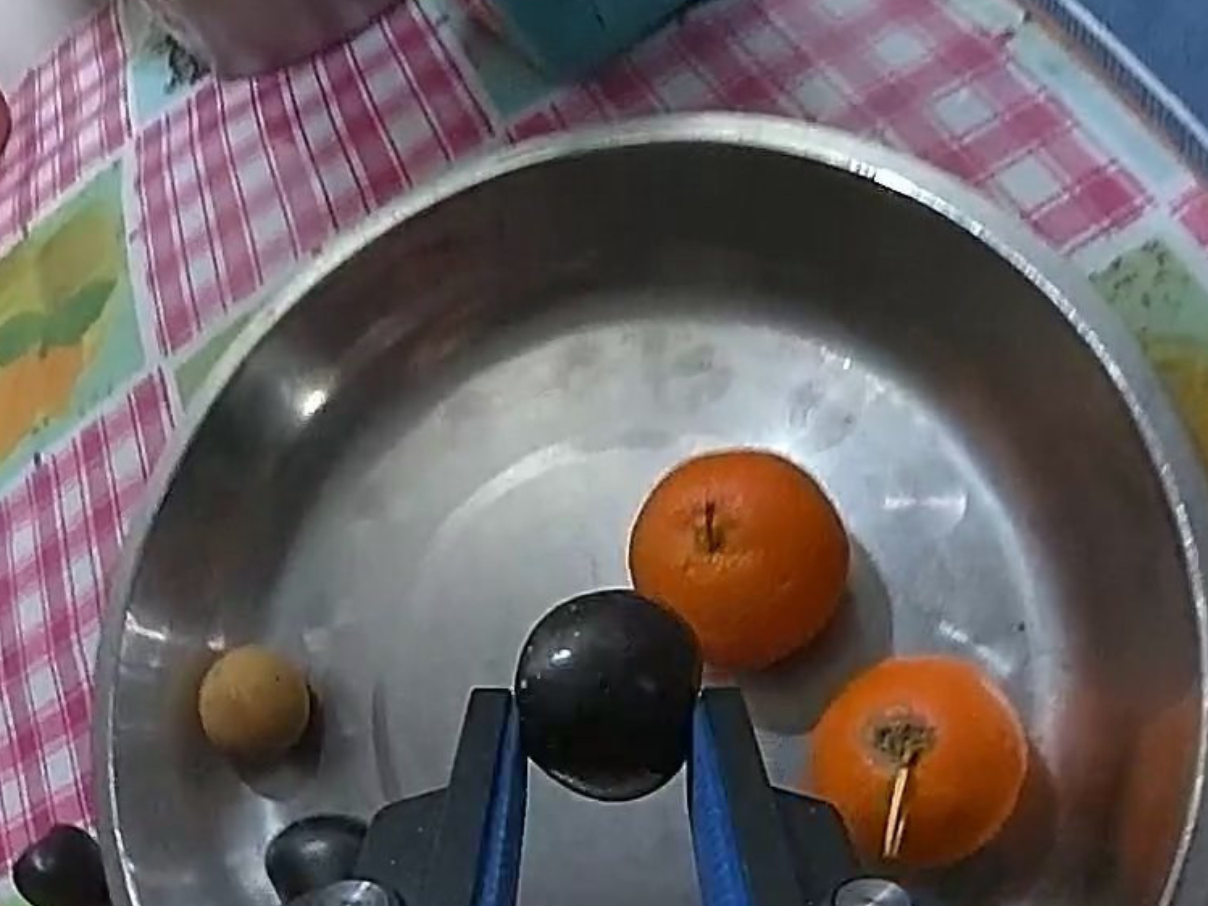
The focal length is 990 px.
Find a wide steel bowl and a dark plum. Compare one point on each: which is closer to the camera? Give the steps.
Wide steel bowl: pixel (471, 423), depth: about 23.0 cm
Dark plum: pixel (608, 697), depth: about 11.3 cm
Depths: 11.3 < 23.0
Closer to the camera: dark plum
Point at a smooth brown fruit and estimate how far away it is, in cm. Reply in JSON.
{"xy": [257, 705], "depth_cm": 20.3}
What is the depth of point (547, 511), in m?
0.216
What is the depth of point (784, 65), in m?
0.237
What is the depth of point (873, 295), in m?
0.191
